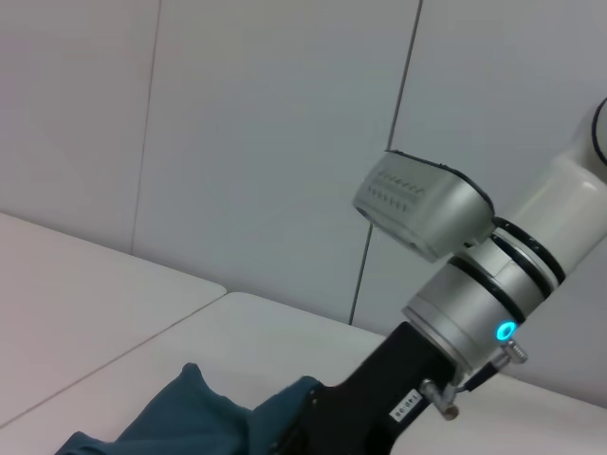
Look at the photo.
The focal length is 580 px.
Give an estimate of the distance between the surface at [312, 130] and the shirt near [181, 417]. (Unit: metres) About 0.464 m.
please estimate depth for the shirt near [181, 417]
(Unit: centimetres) About 53.0 cm.
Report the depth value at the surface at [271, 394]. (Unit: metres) About 0.617 m.
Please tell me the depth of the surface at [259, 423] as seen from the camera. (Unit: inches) About 20.9 in.
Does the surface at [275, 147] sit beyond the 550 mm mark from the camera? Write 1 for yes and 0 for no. 1
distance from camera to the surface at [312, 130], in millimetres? About 843 mm.
